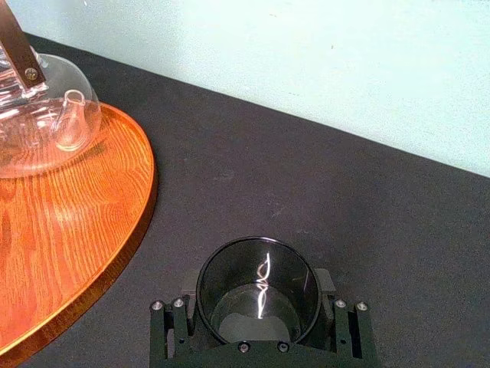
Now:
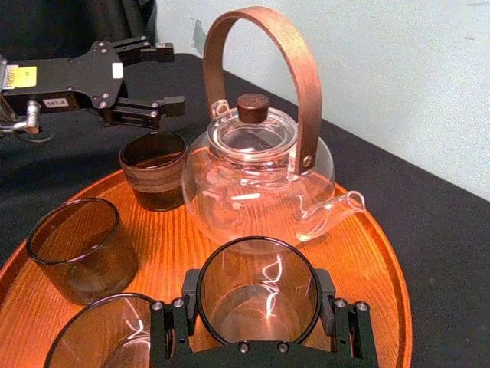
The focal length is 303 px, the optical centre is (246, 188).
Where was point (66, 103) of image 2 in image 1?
out of view
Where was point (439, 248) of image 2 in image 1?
[196, 137]
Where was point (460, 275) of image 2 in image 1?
[207, 151]
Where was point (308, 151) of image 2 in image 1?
[25, 63]
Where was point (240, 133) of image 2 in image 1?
out of view
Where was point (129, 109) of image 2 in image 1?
out of view
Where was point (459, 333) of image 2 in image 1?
[197, 186]
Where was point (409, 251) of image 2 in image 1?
[172, 144]
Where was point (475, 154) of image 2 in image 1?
[223, 63]
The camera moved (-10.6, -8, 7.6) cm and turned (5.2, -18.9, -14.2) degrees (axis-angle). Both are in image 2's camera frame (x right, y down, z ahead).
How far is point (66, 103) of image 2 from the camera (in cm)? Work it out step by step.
Match in image 1: out of view, so can't triangulate
Depth by eye ~ 26.9 cm
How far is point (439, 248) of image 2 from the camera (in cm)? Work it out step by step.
Match in image 1: (196, 137)
Lens distortion: small
Corrected for the turn = (196, 137) rotated by (-5.2, 18.9, 14.2) degrees = (307, 166)
Shift in x = 307 - 439 = -132 px
Pixels from centre = 307 - 246 = 61 px
Depth = (focal length * move right - pixels from centre * move ahead) / shift = (303 * (-10.6) - 61 * 7.6) / (-132) = (-3211.8 - 463.6) / (-132) = -3675.4 / (-132) = 27.8 cm
